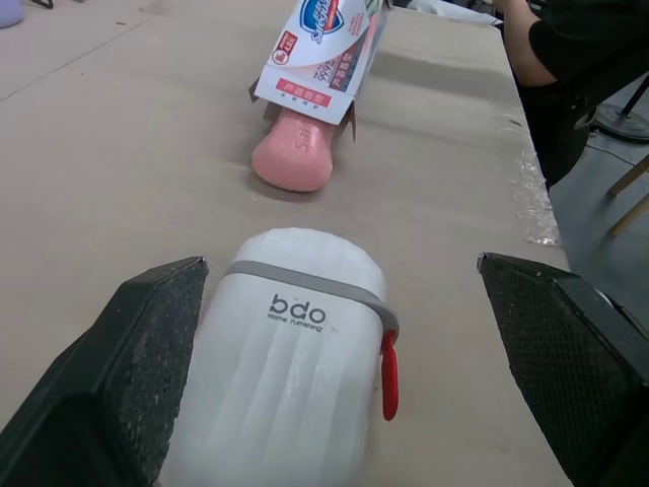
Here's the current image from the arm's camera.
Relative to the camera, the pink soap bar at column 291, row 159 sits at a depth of 23 cm.
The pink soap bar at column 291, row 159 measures 4 cm across.
